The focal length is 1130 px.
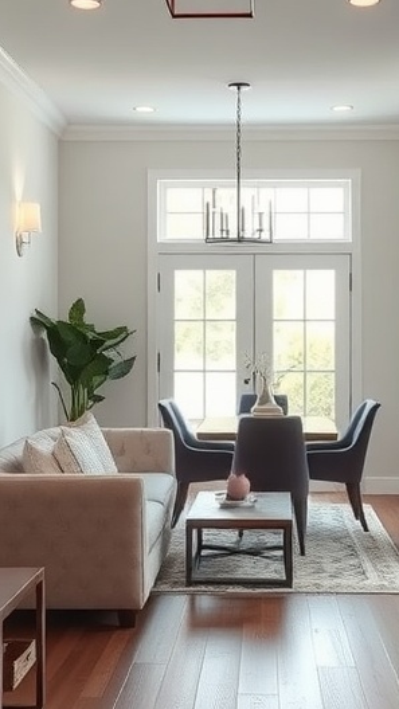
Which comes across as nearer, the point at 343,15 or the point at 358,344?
the point at 343,15

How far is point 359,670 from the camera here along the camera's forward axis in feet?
14.2

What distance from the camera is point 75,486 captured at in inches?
193

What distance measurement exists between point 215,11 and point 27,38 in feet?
4.06

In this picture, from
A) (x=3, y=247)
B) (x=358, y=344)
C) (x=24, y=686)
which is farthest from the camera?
(x=358, y=344)

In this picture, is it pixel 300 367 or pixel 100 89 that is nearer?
pixel 100 89

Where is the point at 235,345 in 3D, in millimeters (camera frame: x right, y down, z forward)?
(293, -70, 9128)

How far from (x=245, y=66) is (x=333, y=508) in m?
3.27

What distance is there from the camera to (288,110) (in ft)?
27.8

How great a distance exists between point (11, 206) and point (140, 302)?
211 centimetres

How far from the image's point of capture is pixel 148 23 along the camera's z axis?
6038mm

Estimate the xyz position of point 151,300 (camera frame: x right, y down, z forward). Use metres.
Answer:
(-0.39, -0.44, 9.12)

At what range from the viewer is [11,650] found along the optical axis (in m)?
3.75

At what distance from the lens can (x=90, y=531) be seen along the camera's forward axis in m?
4.92

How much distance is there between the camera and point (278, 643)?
15.5ft

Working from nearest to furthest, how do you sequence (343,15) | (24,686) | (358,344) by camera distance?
(24,686), (343,15), (358,344)

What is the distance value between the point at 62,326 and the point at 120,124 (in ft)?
6.06

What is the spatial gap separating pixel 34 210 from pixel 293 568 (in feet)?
9.64

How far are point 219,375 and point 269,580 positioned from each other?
342 cm

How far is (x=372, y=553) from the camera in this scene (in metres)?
6.60

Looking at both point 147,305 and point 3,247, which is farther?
point 147,305

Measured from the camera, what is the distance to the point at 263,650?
4625 millimetres

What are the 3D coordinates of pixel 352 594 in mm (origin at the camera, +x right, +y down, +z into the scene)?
(759, 1189, 5601)
